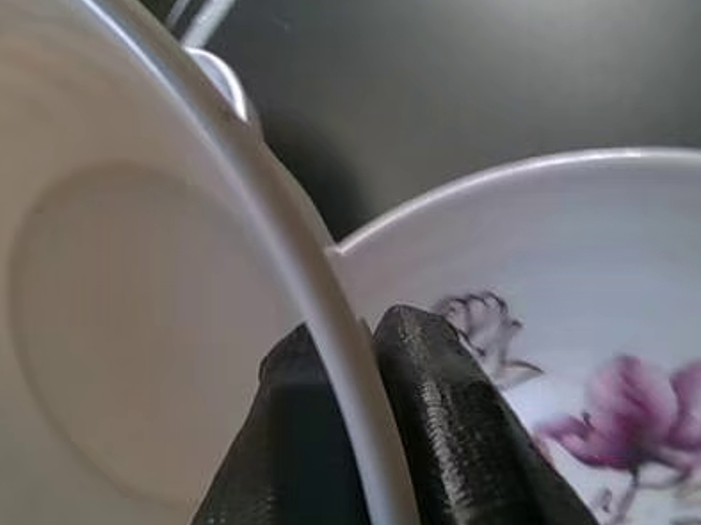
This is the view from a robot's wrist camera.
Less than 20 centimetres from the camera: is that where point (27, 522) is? Yes
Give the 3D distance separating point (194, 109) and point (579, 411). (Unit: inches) Around 4.9 inches
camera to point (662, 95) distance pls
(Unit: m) Around 0.183 metres
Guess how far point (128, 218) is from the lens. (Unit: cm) Around 13.3 centimetres
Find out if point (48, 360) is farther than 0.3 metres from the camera No
